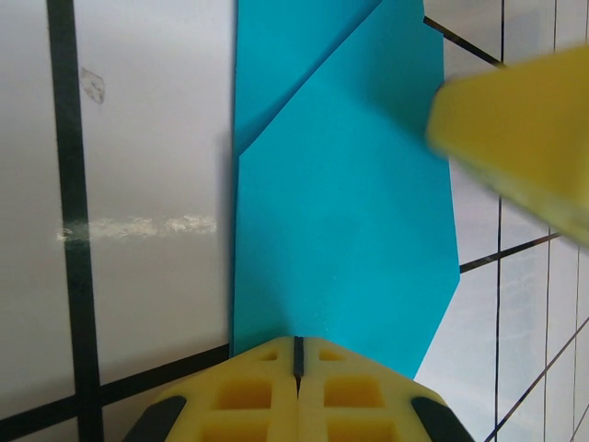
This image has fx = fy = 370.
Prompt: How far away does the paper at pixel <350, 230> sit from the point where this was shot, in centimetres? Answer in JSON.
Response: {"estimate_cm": 11.0}

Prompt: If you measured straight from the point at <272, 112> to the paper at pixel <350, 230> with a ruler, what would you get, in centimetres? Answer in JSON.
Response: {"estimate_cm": 4.2}

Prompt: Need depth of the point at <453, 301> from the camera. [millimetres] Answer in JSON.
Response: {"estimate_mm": 162}

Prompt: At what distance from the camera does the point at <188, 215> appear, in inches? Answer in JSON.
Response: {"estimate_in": 3.0}

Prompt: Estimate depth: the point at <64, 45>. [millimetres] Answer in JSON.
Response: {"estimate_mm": 61}

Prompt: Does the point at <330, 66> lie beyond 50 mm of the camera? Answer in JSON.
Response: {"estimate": true}

